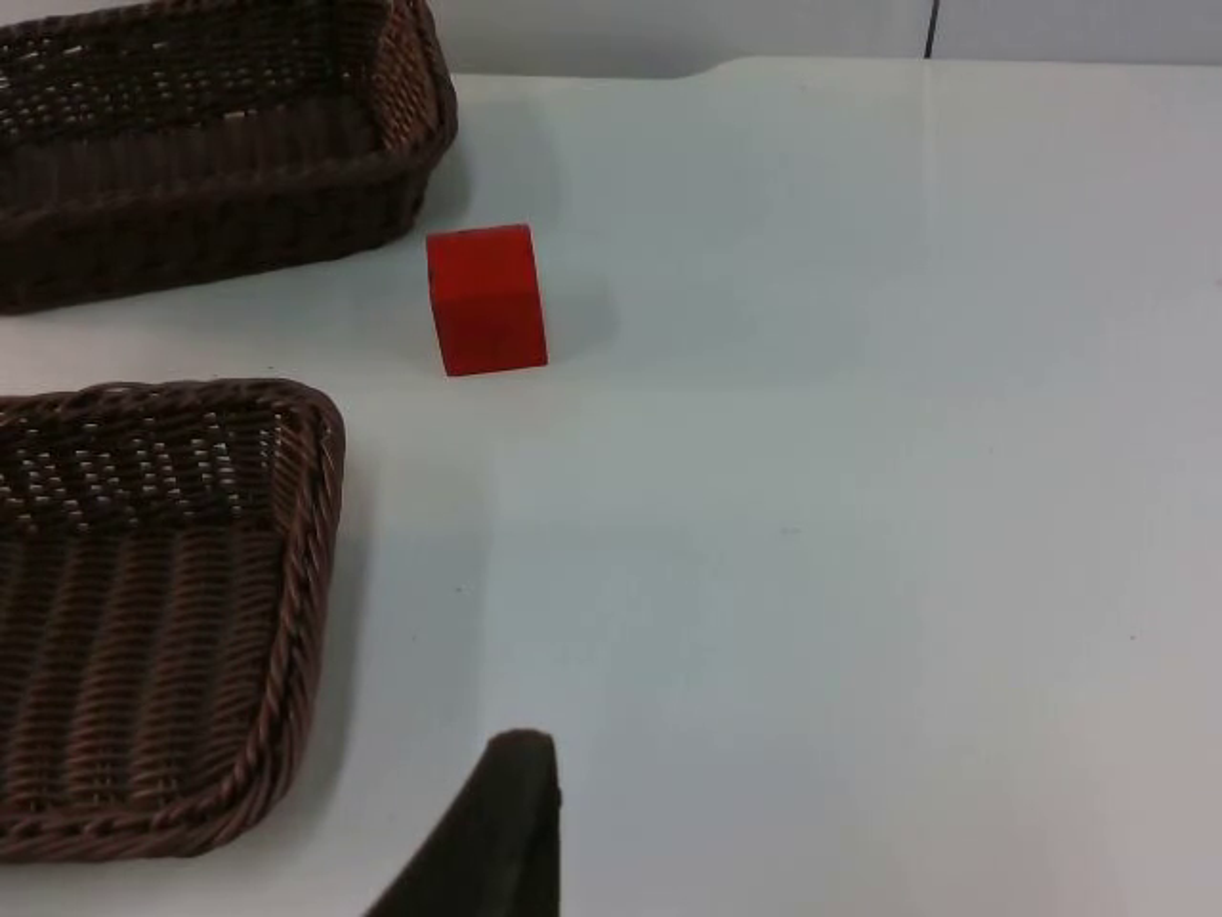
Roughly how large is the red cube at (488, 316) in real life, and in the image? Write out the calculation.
Real size ≈ 6.7 cm
Edges: (477, 229), (495, 371)
Size in the image = √((495 - 477)² + (371 - 229)²) = 143 px
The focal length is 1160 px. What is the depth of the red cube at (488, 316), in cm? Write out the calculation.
Distance = focal length × real size / size in the image = 1160 × 6.7 / 143 = 54.3 cm
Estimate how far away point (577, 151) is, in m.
0.67
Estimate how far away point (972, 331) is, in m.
0.56
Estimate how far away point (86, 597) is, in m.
0.47
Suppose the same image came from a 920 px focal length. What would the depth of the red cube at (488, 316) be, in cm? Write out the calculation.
Distance = focal length × real size / size in the image = 920 × 6.7 / 143 = 43.1 cm
